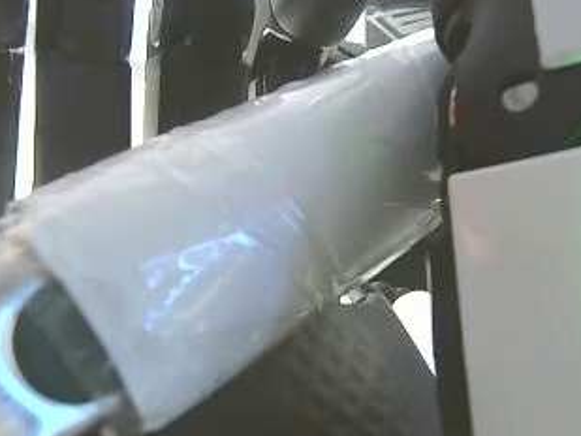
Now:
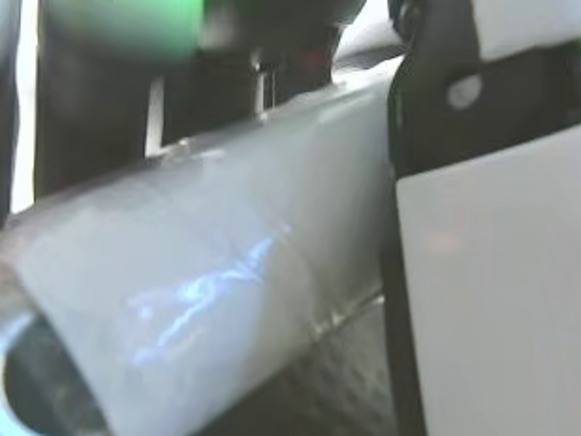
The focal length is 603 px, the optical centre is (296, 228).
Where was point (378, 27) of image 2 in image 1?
out of view
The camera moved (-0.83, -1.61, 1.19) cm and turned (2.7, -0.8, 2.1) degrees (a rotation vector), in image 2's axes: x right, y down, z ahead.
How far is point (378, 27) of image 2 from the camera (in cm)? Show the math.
In image 1: out of view, so can't triangulate
Depth by eye ≈ 24.9 cm
